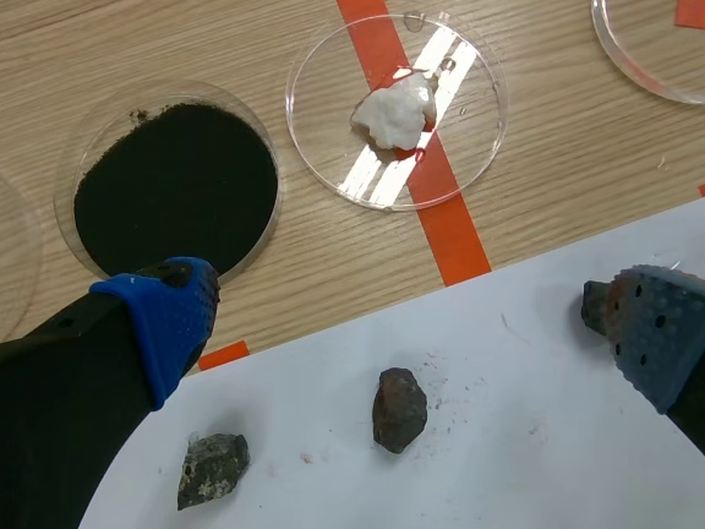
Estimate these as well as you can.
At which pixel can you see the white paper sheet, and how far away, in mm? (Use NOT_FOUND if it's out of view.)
(x=513, y=490), 176 millimeters
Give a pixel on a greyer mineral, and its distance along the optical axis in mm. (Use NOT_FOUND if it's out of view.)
(x=213, y=468), 158 millimeters
